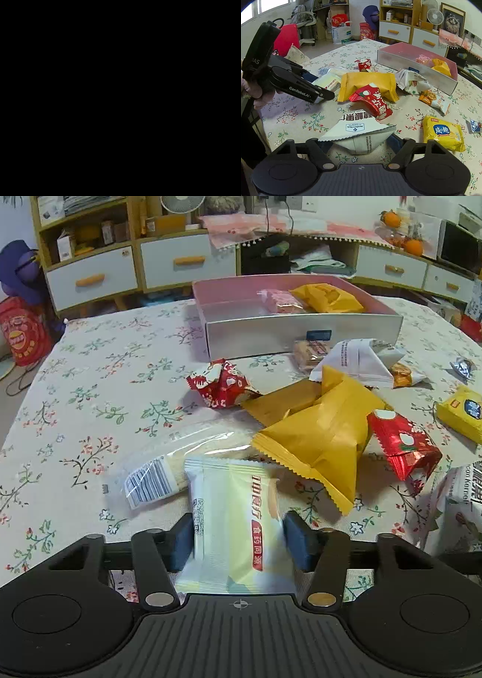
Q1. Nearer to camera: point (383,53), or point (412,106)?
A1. Point (412,106).

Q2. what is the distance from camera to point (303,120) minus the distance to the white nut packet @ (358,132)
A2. Approximately 8.4 centimetres.

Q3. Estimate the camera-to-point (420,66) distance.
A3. Approximately 25.2 centimetres.

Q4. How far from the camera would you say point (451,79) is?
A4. Approximately 20.7 centimetres.

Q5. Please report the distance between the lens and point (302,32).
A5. Approximately 156.2 centimetres.

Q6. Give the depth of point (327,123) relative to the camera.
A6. Approximately 18.6 centimetres.

